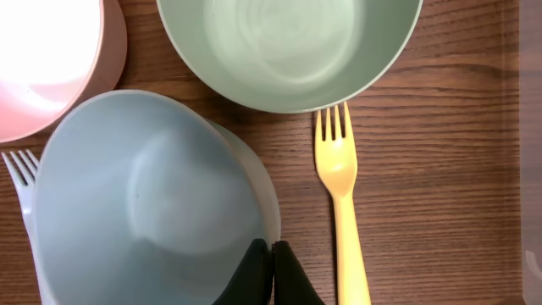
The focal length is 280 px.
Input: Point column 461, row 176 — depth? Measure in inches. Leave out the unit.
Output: 7.0
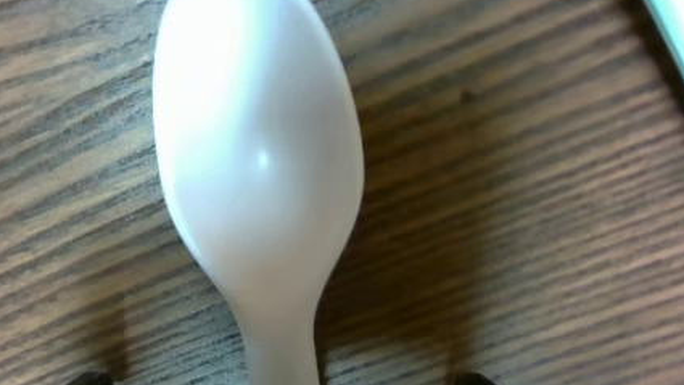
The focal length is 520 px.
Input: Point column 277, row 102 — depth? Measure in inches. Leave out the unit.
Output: 3.0
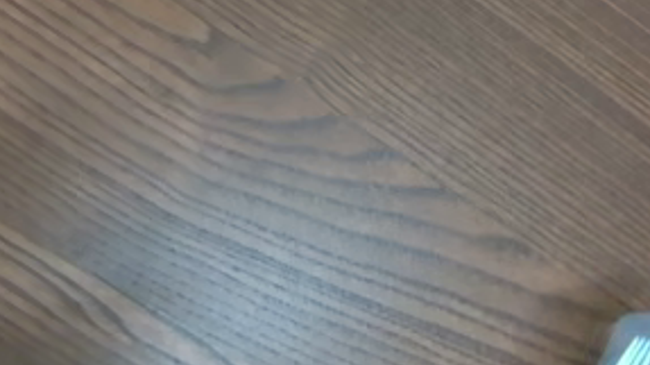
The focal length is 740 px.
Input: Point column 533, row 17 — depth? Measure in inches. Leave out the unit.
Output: 15.4
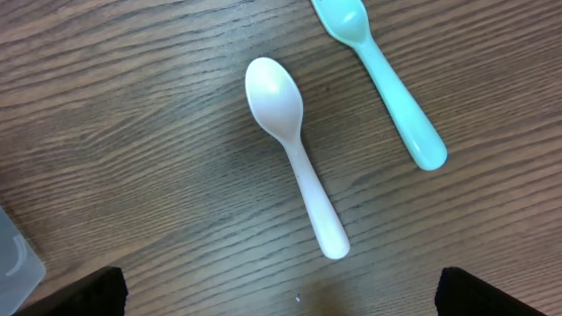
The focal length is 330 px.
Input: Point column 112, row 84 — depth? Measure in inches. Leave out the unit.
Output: 8.3
